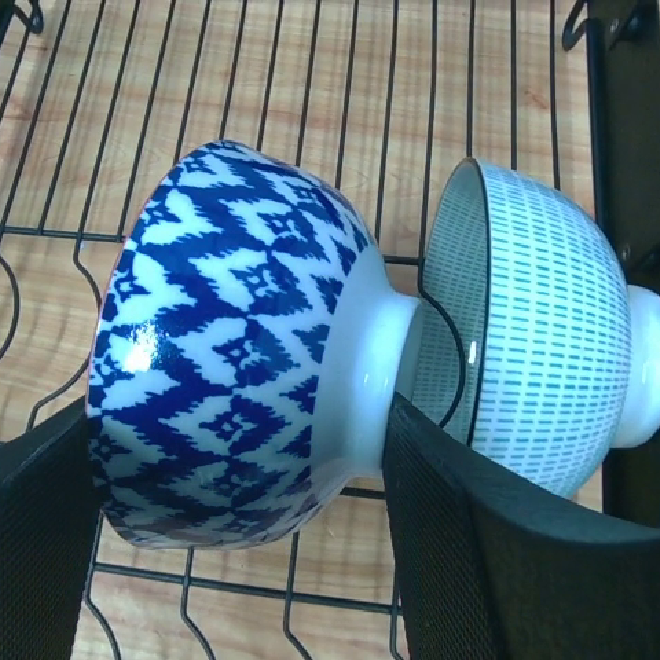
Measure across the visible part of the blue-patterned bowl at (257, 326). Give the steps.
Actual span ≈ 8.8 cm
Opposite edges: (182, 546), (316, 178)
Span in the image = √((316 - 182)² + (546 - 178)²) = 392 px
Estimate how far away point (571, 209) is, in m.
0.150
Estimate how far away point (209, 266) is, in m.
0.111
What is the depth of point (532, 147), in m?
0.266
